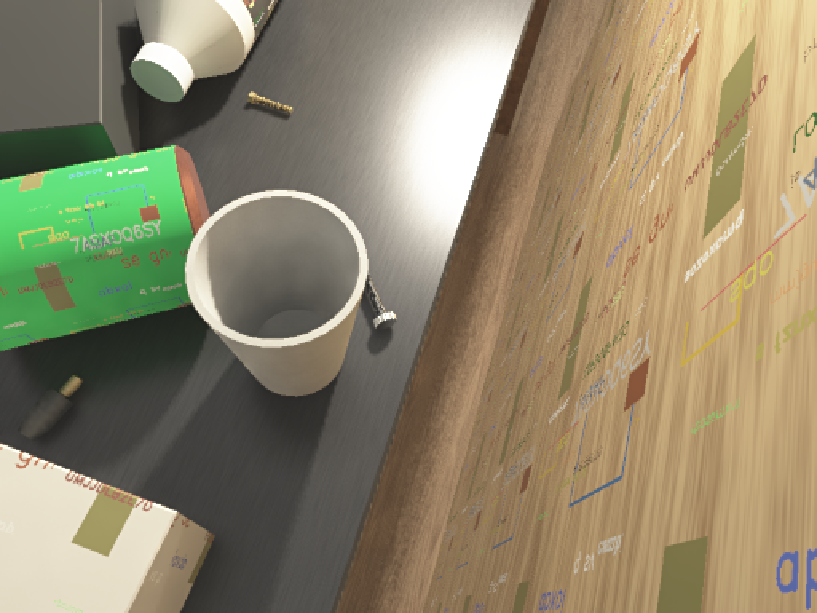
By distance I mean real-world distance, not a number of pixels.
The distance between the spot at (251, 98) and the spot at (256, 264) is 14.7 cm.
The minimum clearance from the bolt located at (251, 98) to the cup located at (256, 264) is 12.7 cm.
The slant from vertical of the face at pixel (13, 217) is 85°.
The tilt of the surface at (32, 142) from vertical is 0°.
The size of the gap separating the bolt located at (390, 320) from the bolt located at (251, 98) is 11.8 cm.
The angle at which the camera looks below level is 64°.
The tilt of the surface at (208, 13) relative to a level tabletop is 52°.
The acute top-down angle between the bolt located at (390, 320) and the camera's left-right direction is 67°.
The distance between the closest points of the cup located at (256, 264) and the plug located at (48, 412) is 7.5 cm.
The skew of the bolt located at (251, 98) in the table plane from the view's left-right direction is 20°.
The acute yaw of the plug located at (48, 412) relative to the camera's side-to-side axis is 58°.
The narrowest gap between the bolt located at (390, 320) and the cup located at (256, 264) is 1.6 cm.
